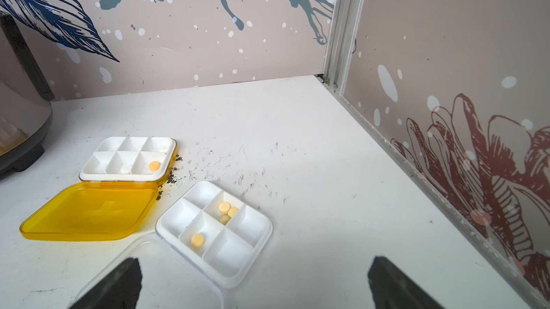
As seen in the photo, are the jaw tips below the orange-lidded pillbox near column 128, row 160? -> yes
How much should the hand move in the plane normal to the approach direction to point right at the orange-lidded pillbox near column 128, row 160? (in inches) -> 5.9 left, 2.2 down
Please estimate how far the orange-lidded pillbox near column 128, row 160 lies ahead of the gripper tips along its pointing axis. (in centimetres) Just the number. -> 16.7
